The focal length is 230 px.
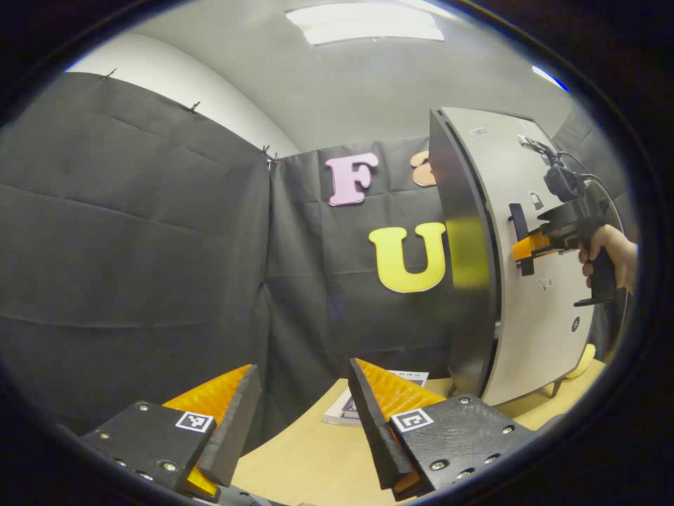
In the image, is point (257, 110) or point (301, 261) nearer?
point (301, 261)

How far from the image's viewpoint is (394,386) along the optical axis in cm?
10.4

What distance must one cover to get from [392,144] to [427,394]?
4.507ft

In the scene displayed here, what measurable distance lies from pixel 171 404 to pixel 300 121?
2886 mm

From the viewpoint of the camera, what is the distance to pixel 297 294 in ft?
3.382

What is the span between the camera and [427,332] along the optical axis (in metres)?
0.872

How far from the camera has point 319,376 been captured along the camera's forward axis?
3.052 ft

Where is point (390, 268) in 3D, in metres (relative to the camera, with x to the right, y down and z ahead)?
(0.241, 0.075, 0.977)

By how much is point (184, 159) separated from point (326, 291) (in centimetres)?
90.5

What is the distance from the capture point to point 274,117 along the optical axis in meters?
2.091

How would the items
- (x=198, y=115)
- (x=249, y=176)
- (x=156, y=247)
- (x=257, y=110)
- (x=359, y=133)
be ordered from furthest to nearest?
1. (x=359, y=133)
2. (x=257, y=110)
3. (x=249, y=176)
4. (x=198, y=115)
5. (x=156, y=247)

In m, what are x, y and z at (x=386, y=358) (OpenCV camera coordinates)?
(0.240, 0.527, 0.890)

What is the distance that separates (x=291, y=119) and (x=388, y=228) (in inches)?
84.63

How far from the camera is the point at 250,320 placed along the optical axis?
0.890 metres

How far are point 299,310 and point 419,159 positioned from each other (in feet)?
3.580

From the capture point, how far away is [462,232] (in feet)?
1.806

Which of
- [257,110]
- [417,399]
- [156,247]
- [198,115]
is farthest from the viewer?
[257,110]

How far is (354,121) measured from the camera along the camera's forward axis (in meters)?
2.265

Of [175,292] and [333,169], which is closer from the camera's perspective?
[175,292]

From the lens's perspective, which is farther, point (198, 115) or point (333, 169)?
point (333, 169)

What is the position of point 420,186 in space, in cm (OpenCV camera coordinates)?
(43.8, -37.8, 104.5)

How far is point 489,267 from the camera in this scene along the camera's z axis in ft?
1.260

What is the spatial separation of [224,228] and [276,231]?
0.313 metres
